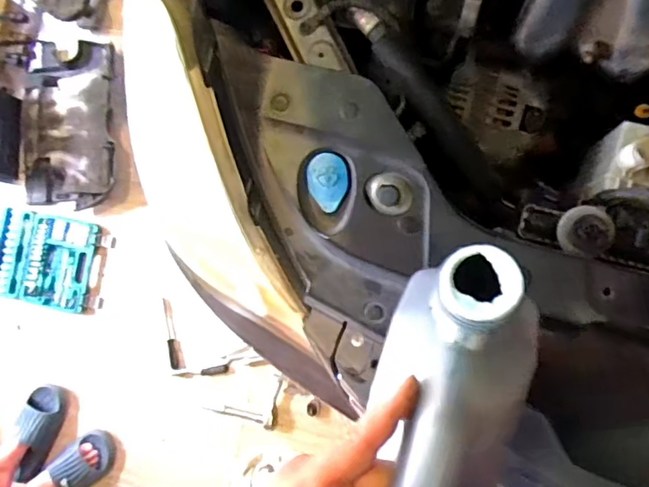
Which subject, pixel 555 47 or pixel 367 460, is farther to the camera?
pixel 555 47

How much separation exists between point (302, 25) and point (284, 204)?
0.644 ft

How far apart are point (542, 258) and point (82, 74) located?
1545mm

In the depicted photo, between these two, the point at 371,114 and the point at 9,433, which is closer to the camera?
the point at 371,114

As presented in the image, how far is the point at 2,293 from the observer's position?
1.637 m

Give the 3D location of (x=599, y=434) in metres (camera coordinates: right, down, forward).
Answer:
(0.294, 0.204, 0.569)

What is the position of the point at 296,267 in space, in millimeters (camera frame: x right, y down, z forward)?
(-33, 28, 616)

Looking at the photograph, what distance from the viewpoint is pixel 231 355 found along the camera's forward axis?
1.421 m

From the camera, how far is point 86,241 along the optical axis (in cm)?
156.9

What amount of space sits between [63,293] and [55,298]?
0.044 meters

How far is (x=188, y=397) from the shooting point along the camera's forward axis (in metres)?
1.424

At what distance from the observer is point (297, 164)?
58.9 cm

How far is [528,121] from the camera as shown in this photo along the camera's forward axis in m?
0.673

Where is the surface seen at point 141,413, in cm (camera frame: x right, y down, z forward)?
(-51.0, 47.3, 148.0)

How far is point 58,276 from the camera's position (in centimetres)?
159.1

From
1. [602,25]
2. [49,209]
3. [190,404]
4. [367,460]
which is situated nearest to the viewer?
[367,460]

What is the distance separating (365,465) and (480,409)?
2.74 inches

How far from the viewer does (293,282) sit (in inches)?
24.77

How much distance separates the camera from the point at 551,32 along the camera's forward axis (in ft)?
1.810

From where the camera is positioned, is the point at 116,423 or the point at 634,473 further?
the point at 116,423

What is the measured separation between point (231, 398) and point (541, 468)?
3.169ft

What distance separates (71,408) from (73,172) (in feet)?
2.209

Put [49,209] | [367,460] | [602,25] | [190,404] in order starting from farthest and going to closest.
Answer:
[49,209], [190,404], [602,25], [367,460]
